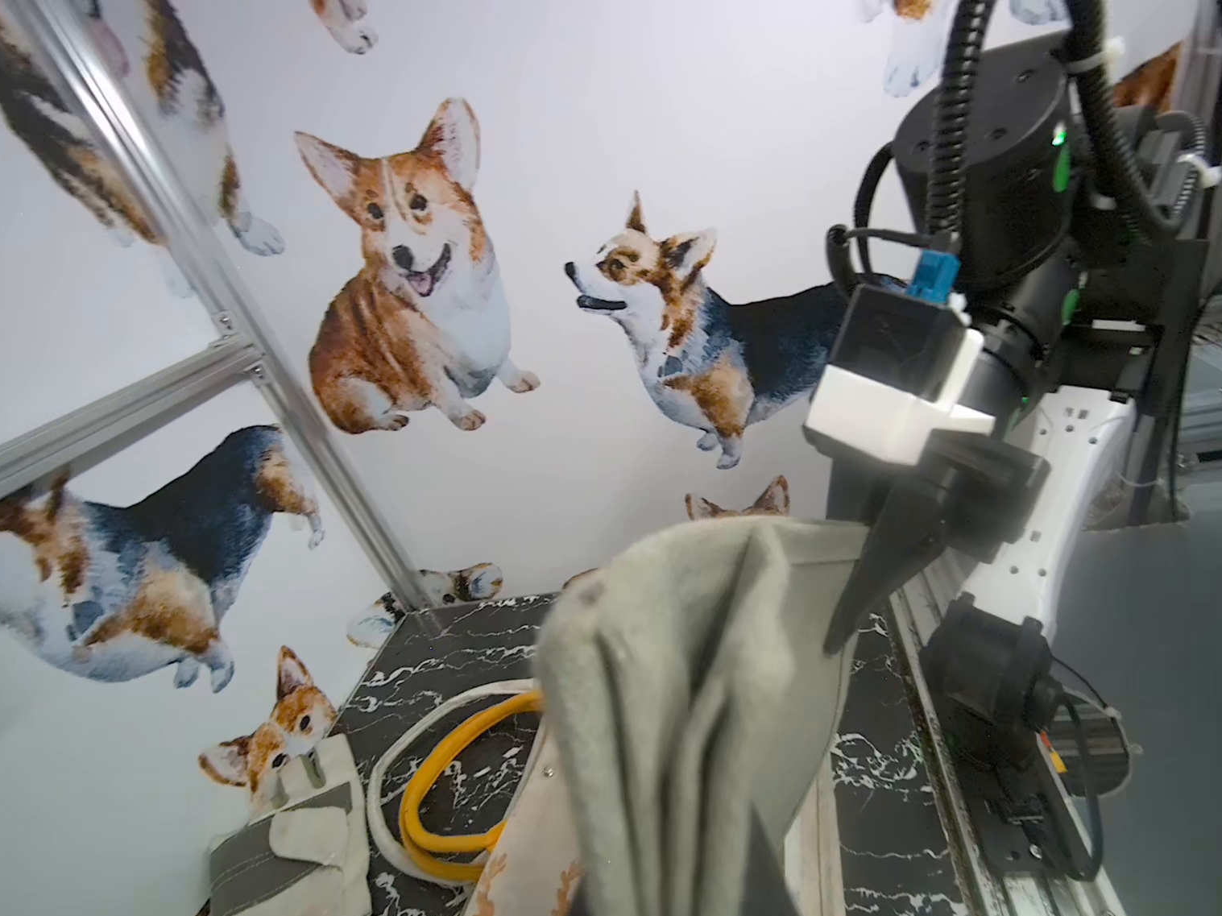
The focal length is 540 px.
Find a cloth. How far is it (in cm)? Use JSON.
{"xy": [290, 868], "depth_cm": 52.6}
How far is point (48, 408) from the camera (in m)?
0.498
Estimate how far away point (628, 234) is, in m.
0.593
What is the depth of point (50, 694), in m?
0.471
